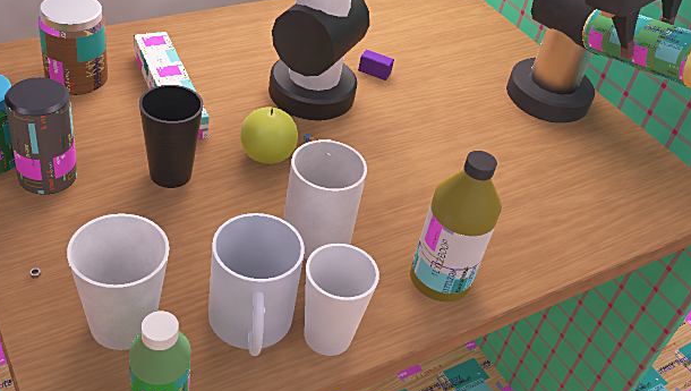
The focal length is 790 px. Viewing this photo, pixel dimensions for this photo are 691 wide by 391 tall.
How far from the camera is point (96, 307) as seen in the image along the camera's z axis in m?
0.70

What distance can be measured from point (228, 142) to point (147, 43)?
20.0 cm

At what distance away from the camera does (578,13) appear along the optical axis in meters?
1.04

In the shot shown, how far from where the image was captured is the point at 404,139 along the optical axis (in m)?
1.06

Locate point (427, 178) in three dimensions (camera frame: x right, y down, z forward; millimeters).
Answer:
(105, -22, 1012)

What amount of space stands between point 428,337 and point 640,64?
0.36 metres

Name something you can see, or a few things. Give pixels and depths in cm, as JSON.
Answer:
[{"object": "mug", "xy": [320, 204], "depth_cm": 82.1}, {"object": "block", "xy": [376, 65], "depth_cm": 114.6}, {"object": "can", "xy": [656, 49], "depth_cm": 80.0}, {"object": "jar", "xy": [74, 42], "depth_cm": 96.4}]

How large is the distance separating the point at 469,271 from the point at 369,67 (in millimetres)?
425

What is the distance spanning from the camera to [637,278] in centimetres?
125.6

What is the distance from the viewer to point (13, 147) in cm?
85.5

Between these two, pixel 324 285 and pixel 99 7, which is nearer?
pixel 324 285

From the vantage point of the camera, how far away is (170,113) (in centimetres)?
91.7

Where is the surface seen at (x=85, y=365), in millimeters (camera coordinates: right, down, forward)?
(-245, 160, 739)

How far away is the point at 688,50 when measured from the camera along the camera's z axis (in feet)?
2.55

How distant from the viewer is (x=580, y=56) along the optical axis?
1.09m

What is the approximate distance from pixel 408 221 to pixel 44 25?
512 mm

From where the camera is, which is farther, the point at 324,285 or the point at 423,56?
the point at 423,56
